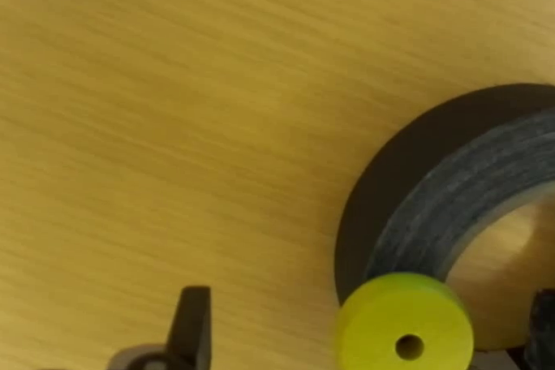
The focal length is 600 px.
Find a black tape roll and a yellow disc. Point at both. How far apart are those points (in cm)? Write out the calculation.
Black tape roll: pixel (518, 143), depth ≈ 14.9 cm
Yellow disc: pixel (403, 321), depth ≈ 15.4 cm
Offset across the image ≈ 5.3 cm
Depth offset = 15.4 − 14.9 = 0.5 cm
Distance = √(offset across the image² + depth offset²) = √(5.3² + 0.5²) = 5.3 cm
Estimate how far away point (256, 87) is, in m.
0.191
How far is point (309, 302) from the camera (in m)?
0.216
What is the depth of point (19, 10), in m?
0.183
